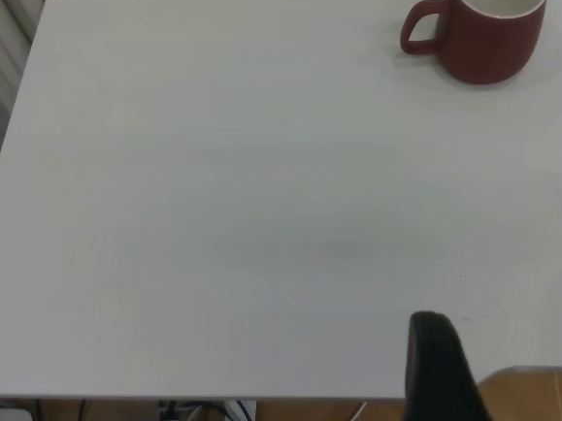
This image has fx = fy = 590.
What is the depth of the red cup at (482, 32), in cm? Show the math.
True span ≈ 12.1 cm
Edges: (401, 32), (540, 32)
Span in the image = 540 − 401 = 139 px
Depth = focal length × true span ÷ span in the image = 590 × 12.1 ÷ 139 = 51.4 cm
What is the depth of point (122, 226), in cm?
52.5
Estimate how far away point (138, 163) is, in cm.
55.2
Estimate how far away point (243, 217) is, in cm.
52.5
